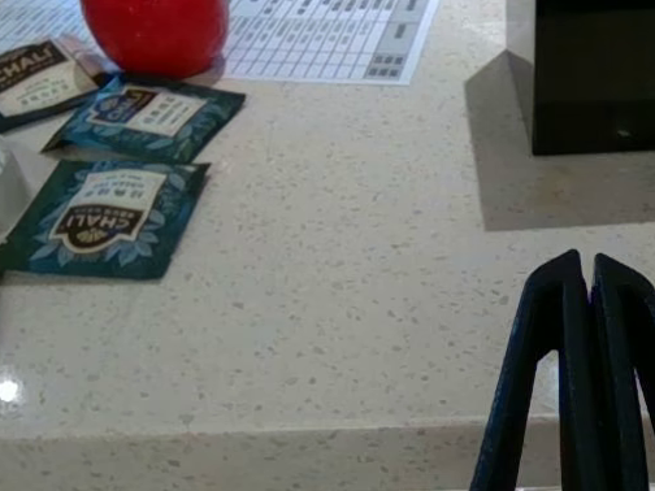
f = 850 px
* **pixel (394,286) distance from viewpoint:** 0.36 m
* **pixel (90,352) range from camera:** 0.35 m
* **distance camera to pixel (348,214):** 0.41 m
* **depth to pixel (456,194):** 0.41 m
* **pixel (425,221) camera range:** 0.40 m
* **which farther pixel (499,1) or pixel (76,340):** pixel (499,1)
